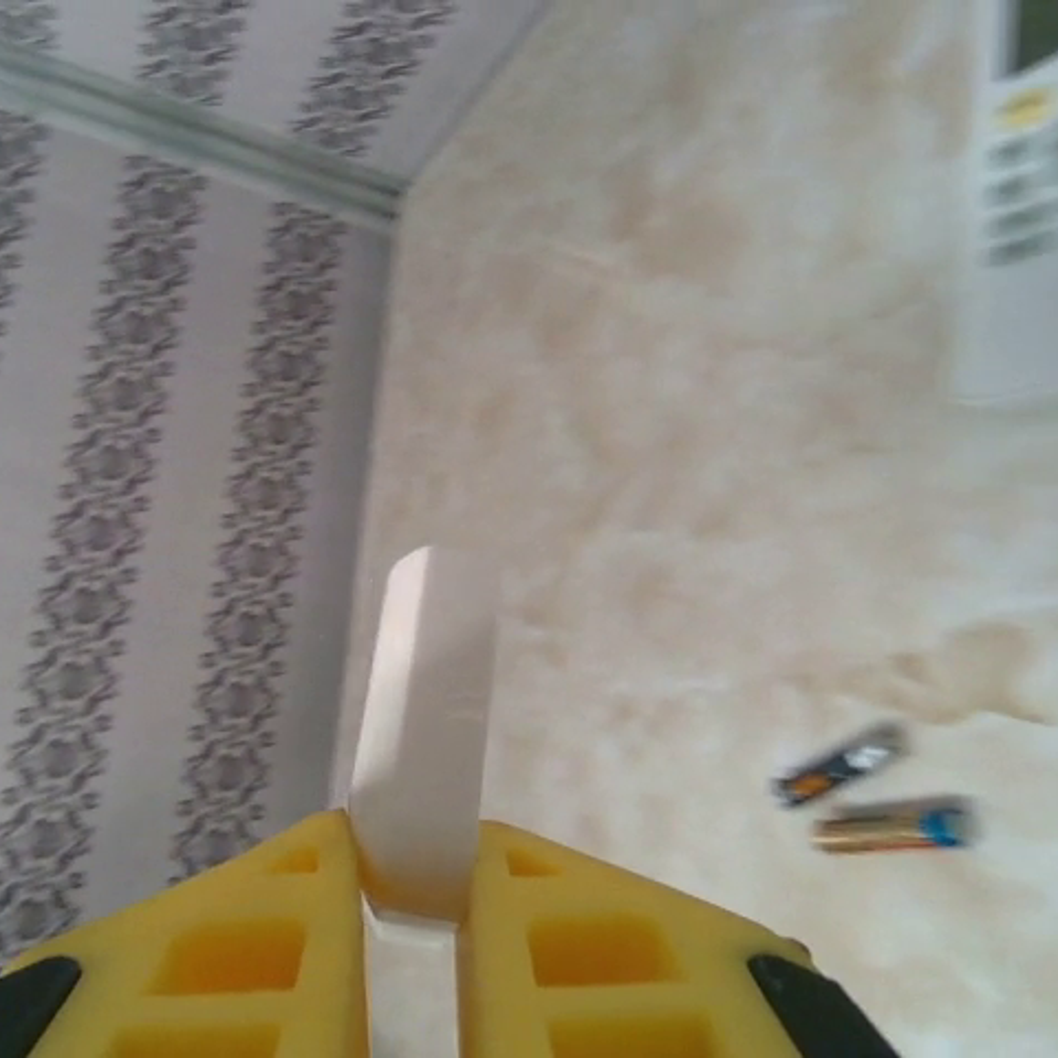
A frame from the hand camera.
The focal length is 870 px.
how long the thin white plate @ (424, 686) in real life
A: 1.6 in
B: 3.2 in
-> A
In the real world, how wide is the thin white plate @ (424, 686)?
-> 0.5 in
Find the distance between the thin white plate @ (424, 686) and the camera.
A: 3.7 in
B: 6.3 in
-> A
